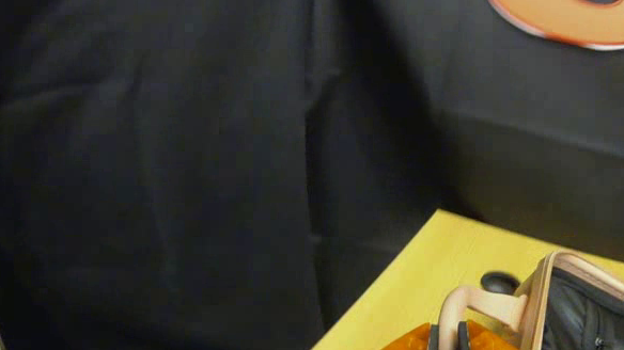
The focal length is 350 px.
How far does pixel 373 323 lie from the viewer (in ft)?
0.932

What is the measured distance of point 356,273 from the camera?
57.7cm

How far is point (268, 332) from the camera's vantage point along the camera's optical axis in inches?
22.94

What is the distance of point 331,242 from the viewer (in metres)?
0.570

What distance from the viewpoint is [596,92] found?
0.288 meters

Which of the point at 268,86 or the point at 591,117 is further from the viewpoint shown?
the point at 268,86

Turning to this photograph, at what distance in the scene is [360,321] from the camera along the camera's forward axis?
287 mm

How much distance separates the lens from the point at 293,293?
0.565 m

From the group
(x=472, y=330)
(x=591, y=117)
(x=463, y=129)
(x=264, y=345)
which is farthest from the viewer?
(x=264, y=345)

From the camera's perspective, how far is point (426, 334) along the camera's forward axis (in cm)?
11.8

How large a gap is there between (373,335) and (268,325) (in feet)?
1.217

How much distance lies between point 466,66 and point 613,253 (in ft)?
1.235

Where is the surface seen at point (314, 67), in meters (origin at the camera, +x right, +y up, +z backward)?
(-0.006, 0.173, -0.472)

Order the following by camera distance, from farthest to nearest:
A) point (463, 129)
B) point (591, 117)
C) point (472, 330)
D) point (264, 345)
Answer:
point (264, 345) > point (463, 129) > point (591, 117) > point (472, 330)

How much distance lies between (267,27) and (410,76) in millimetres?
217

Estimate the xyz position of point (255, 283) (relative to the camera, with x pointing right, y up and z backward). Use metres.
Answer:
(-0.106, -0.197, -0.541)

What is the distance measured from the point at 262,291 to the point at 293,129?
30.4 centimetres

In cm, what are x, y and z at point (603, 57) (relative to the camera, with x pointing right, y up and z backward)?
(32.9, 17.4, -27.0)

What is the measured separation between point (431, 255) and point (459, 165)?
0.153 meters

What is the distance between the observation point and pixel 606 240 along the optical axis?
1.068 ft

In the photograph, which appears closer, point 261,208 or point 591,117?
point 591,117

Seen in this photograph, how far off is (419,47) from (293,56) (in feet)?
0.574

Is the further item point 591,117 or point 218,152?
point 218,152
